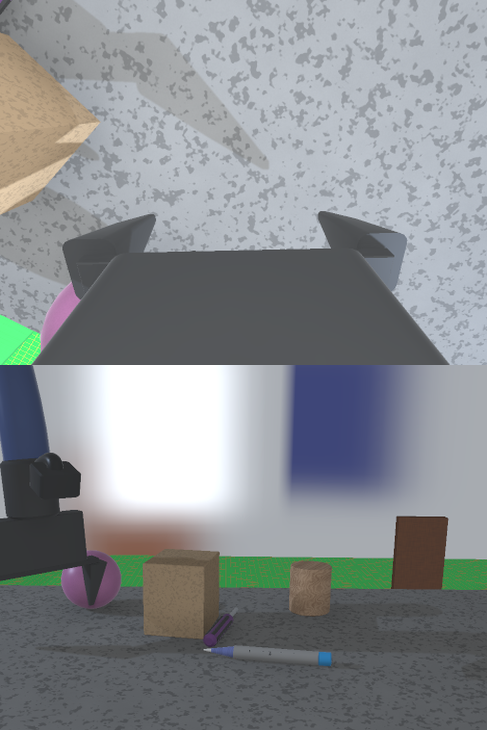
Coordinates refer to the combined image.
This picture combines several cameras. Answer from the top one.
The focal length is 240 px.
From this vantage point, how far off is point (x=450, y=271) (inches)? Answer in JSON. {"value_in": 7.2}
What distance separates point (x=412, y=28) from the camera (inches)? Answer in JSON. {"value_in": 5.4}
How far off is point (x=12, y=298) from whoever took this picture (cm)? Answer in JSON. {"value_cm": 20.0}
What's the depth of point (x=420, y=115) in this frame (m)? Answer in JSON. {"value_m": 0.151}
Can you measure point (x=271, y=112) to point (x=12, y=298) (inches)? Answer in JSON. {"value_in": 9.9}
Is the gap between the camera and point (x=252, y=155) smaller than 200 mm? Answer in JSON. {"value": true}
